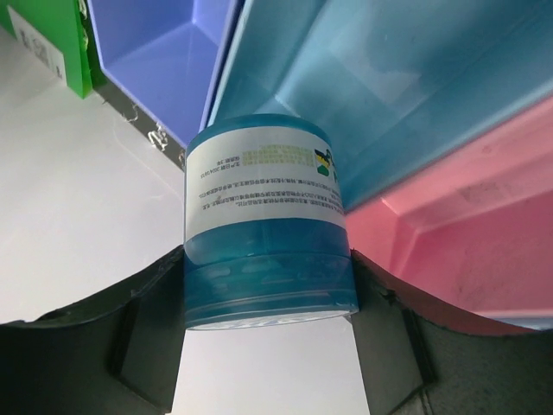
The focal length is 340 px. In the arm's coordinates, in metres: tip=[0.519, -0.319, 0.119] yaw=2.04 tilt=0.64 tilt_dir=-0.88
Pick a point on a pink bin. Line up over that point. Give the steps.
Pink bin: at (463, 229)
Going straight down, the gripper lands at: (373, 132)
Gap right in the picture ≈ 0.071 m
Gap up in the picture ≈ -0.035 m
Picture right, in the arm's axes = (cos(yaw), sin(yaw)) = (cos(2.04), sin(2.04)) = (-0.452, 0.892)
Picture up, in the arm's axes = (-sin(yaw), cos(yaw)) = (-0.892, -0.452)
Move = gap right · picture right + gap up · picture up = 0.071 · (-0.452, 0.892) + (-0.035) · (-0.892, -0.452) = (-0.001, 0.079) m
Goal = tip + move = (0.519, -0.319) + (-0.001, 0.079) = (0.518, -0.240) m
Distance to move = √((-0.001)² + 0.079²) = 0.079 m
Already lined up (within 0.02 m)? 0.079 ≥ 0.02, so no
